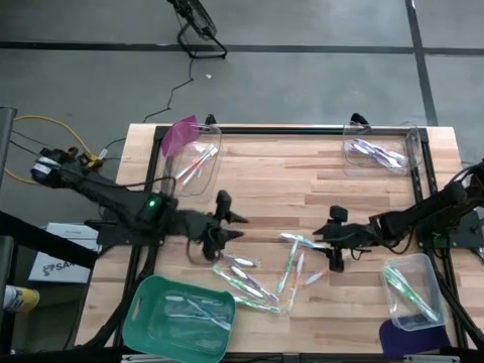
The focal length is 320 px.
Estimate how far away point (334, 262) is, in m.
0.871
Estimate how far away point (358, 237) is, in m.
0.780
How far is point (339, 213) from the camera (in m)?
0.928
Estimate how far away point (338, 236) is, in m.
0.857
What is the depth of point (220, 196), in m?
0.774
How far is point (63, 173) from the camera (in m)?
0.675
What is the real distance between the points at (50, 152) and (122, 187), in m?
0.191
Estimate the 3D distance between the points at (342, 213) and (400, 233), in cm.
19.7
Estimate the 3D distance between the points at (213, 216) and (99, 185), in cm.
25.9
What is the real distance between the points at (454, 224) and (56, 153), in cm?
101.6
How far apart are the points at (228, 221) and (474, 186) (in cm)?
58.2
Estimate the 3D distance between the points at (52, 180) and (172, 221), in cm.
28.2
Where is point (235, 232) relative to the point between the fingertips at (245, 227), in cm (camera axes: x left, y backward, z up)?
2.6, 0.6, -1.3
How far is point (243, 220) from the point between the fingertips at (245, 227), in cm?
3.2
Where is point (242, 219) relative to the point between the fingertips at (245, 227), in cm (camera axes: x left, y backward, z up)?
0.5, 2.3, 2.4
